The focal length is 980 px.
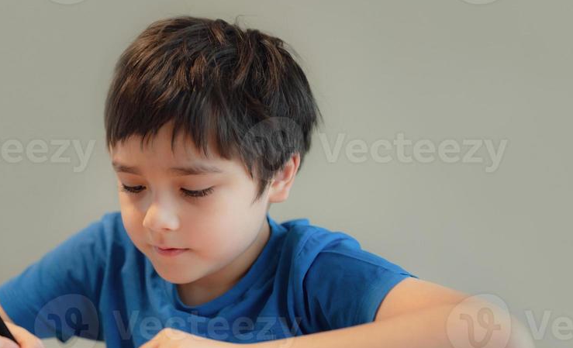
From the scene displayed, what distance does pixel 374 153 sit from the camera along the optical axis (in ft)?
5.50

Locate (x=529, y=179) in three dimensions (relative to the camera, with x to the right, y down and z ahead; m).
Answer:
(0.40, 0.01, 1.69)

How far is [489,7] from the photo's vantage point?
1.68 meters

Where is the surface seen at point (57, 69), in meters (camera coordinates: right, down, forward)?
(-0.39, -0.18, 1.64)

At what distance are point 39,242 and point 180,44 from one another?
635 millimetres

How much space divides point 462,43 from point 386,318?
30.5 inches

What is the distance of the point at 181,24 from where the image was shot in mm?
1269

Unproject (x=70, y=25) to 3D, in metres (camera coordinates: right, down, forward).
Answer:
(-0.37, -0.25, 1.66)

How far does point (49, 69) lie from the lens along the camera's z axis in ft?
5.37

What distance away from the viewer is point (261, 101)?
3.94 ft

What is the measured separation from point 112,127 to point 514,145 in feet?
2.59

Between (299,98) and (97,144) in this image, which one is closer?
(299,98)

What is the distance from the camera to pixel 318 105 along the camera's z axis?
5.34ft

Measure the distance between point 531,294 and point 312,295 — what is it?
2.00ft

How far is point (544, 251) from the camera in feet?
5.50

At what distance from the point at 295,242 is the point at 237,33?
0.28 metres

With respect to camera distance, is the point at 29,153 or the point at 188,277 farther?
the point at 29,153

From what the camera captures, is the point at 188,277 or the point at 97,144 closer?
the point at 188,277

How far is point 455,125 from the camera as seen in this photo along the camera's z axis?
5.47ft

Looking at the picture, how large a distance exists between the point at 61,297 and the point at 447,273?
0.66 m

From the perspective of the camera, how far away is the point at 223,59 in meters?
1.20
